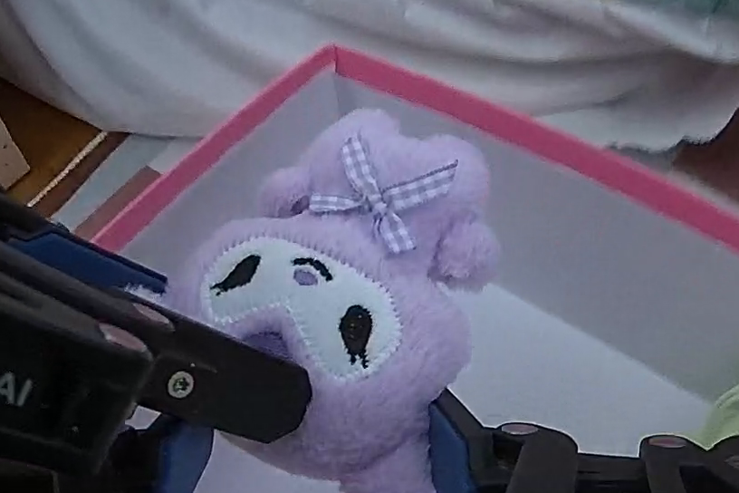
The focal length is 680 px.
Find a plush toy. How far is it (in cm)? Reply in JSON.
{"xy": [336, 279], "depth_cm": 14.0}
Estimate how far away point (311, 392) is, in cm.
12.9
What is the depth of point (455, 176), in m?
0.15
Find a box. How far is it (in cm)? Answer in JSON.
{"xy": [632, 300], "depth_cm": 24.4}
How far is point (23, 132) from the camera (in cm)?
45.7
